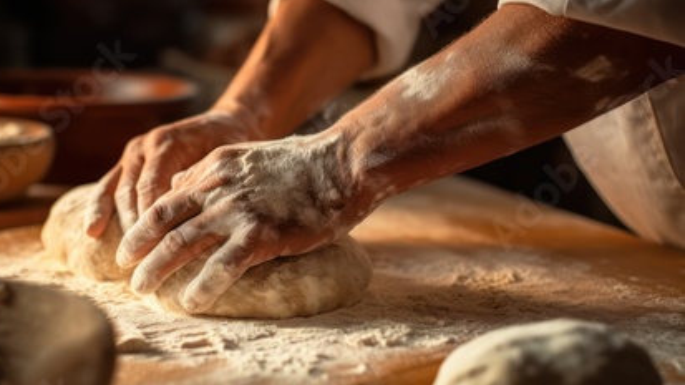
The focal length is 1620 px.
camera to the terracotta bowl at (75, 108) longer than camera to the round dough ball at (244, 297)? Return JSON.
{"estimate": true}
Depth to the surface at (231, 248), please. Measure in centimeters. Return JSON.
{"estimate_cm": 122.8}
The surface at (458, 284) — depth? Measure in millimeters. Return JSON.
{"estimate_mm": 1326}
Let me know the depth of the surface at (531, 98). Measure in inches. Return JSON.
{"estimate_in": 47.0}
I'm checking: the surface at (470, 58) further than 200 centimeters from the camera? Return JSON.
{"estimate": false}
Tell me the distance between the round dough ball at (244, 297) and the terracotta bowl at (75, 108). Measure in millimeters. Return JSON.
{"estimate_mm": 414}
